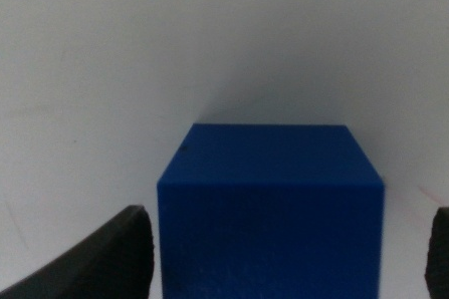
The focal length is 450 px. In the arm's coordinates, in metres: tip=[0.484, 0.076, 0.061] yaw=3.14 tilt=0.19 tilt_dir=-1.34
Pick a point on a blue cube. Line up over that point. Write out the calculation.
Blue cube: pixel (269, 208)
Spot straight below the gripper: (292, 238)
Offset right in the picture ≈ -0.005 m
Offset up in the picture ≈ 0.012 m
Picture right, in the arm's axes = (cos(yaw), sin(yaw)) = (cos(3.14), sin(3.14)) = (-1.000, 0.002)
Picture up, in the arm's axes = (-sin(yaw), cos(yaw)) = (-0.002, -1.000)
Move = offset right × picture right + offset up × picture up = -0.005 × (-1.000, 0.002) + 0.012 × (-0.002, -1.000) = (0.005, -0.012) m
Target = tip + move = (0.484, 0.076) + (0.005, -0.012) = (0.489, 0.064) m
Length of the move = √(0.005² + (-0.012)²) = 0.013 m
Lined up before the move (within 0.02 m)? 0.013 < 0.02, so yes
